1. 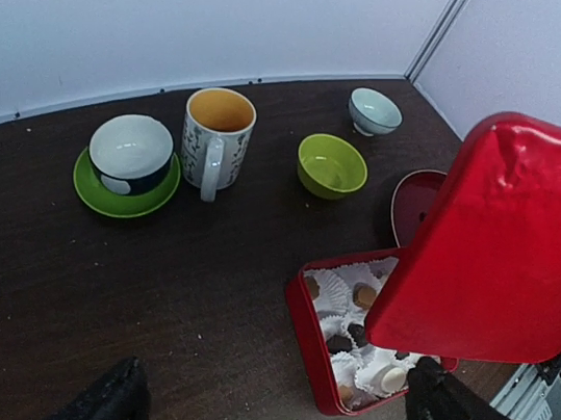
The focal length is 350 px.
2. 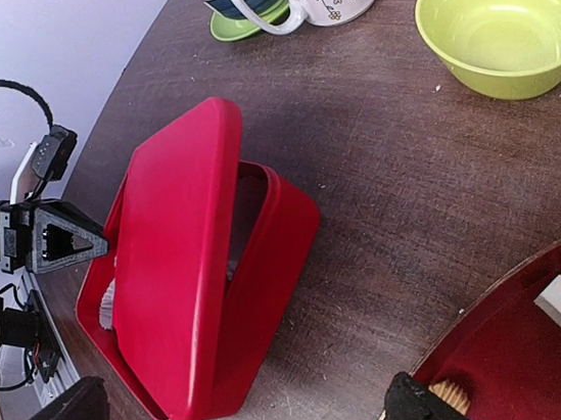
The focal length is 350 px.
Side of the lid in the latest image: left.
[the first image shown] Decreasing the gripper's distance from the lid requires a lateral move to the right.
